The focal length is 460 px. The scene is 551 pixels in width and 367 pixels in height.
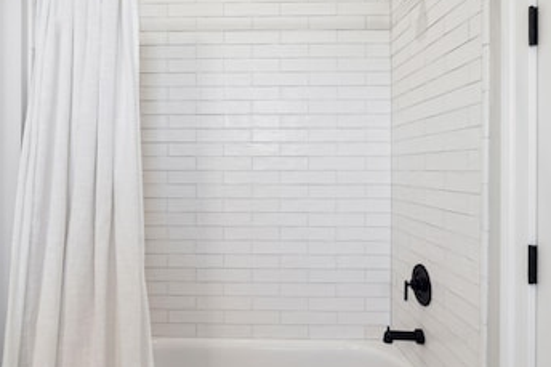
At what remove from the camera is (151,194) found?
2.22 meters

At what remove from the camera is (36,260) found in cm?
125

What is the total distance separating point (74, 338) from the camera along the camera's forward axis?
4.18 ft

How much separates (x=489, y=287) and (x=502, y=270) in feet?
0.40

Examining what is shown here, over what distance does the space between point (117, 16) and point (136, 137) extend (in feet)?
1.18

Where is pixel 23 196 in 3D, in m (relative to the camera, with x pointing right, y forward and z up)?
(-0.70, 1.23, -0.03)

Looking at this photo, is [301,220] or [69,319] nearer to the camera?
[69,319]

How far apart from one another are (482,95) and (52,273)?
1304 millimetres

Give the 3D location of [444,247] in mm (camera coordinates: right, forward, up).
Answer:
(578, 1628, -217)

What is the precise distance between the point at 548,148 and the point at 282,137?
129 cm

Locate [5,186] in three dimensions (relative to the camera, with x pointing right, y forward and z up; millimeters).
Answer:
(-789, 1285, -8)

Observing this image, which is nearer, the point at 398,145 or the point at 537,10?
the point at 537,10

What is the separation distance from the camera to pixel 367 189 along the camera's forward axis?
2.24 m

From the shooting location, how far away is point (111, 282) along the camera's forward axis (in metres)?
1.32

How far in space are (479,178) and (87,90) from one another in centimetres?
115

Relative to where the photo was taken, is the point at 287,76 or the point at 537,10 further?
the point at 287,76

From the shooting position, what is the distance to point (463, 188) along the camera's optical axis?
4.79ft

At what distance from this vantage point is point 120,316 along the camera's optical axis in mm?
1281

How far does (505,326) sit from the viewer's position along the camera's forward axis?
3.97 ft

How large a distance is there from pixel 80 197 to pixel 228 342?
48.4 inches

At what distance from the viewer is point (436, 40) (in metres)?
1.67
